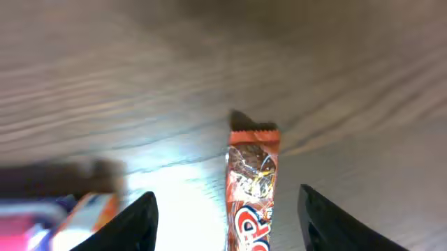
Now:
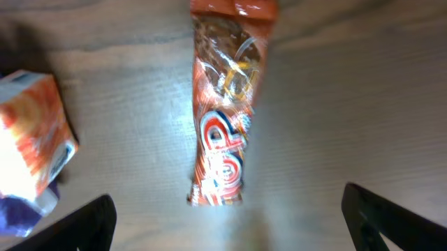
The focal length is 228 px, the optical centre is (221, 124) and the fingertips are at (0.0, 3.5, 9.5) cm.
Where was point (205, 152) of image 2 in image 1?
[240, 241]
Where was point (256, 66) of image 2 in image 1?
[273, 172]
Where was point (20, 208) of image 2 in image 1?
out of view
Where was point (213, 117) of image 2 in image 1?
[244, 212]
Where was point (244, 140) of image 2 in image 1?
[269, 227]
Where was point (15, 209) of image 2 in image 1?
out of view
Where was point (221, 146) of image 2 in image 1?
[252, 235]
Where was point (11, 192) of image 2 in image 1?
out of view
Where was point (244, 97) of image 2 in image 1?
[268, 195]
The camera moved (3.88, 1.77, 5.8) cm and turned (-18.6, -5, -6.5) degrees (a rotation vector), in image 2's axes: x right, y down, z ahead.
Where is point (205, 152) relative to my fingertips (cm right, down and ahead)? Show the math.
In image 1: (240, 241)
Lens distortion: small
Corrected for the turn = (240, 241) rotated by (18.6, 5, 6.5) degrees = (249, 161)
Parallax in x = 249 - 205 = 44 px
Pixels from centre = 249 - 221 = 28 px
Depth = (focal length * move right - pixels from centre * move ahead) / parallax = (228 * 3.88 - 28 * 5.8) / 44 = (884.64 - 162.4) / 44 = 722.24 / 44 = 16.4 cm
Right of the camera = (x - centre x) * depth / focal length = (205 - 221) * 16.4 / 228 = -1.2 cm
Down from the camera = (y - centre y) * depth / focal length = (152 - 124) * 16.4 / 228 = 2.0 cm
Offset = (right, down, depth) - fingertips = (-1.2, 2.0, 16.4) - (0.0, 3.5, 9.5) = (-1.2, -1.5, 6.9) cm
Between the fingers? no
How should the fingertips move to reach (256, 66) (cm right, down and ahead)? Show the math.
In image 1: (273, 172)
Lens distortion: small
Corrected for the turn = (273, 172) rotated by (18.6, 5, 6.5) degrees = (292, 104)
Parallax in y = 104 - 66 = 38 px
Pixels from centre = 104 - 124 = -20 px
Depth = (focal length * move down - pixels from centre * move ahead) / parallax = (228 * 1.77 - (-20) * 5.8) / 38 = (403.56 - (-116)) / 38 = 519.56 / 38 = 13.7 cm
Right of the camera = (x - centre x) * depth / focal length = (256 - 221) * 13.7 / 228 = 2.1 cm
Down from the camera = (y - centre y) * depth / focal length = (66 - 124) * 13.7 / 228 = -3.5 cm
Offset = (right, down, depth) - fingertips = (2.1, -3.5, 13.7) - (0.0, 3.5, 9.5) = (2.1, -7.0, 4.2) cm
Between the fingers? no
